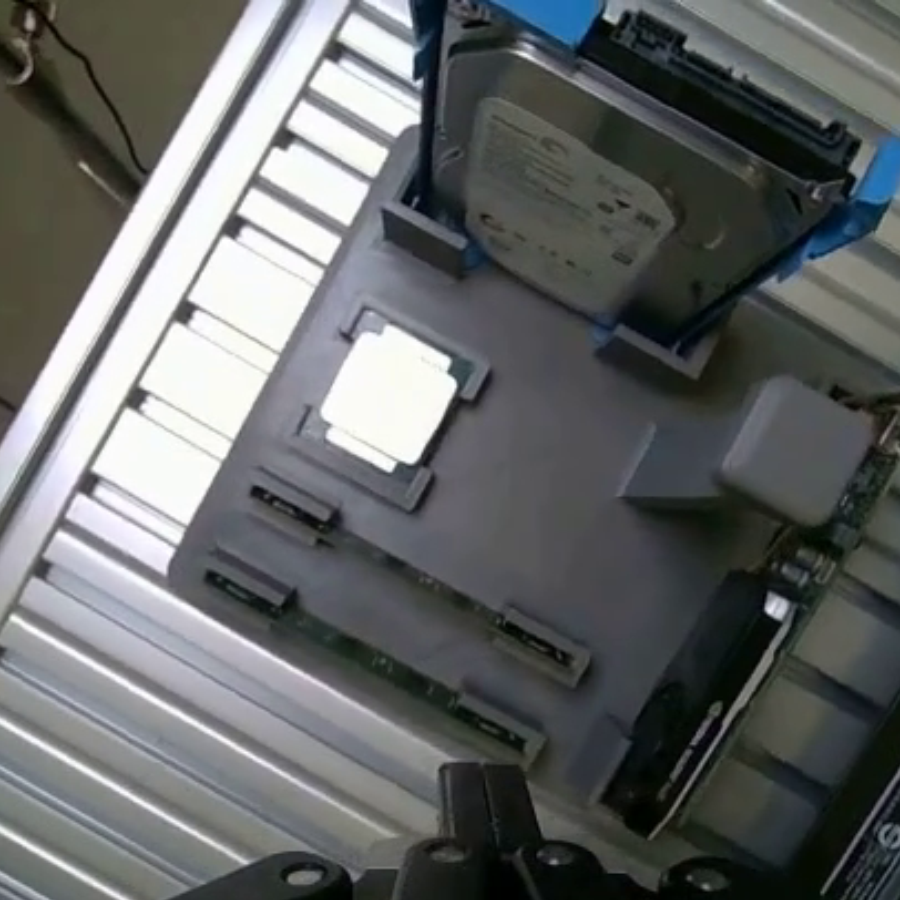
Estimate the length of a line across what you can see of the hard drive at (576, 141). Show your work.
Physical size ≈ 9.9 cm
Endpoints: (442, 65), (783, 260)
Apparent size = √((783 − 442)² + (260 − 65)²) = 393 px
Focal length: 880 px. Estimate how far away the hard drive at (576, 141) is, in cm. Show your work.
Distance from the camera = focal length × physical size ÷ apparent size = 880 × 9.9 ÷ 393 = 22.2 cm
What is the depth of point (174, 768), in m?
0.358
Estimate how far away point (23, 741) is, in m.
0.358
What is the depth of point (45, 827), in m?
0.360
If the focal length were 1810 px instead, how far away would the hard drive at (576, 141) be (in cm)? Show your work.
Distance from the camera = focal length × physical size ÷ apparent size = 1810 × 9.9 ÷ 393 = 45.6 cm
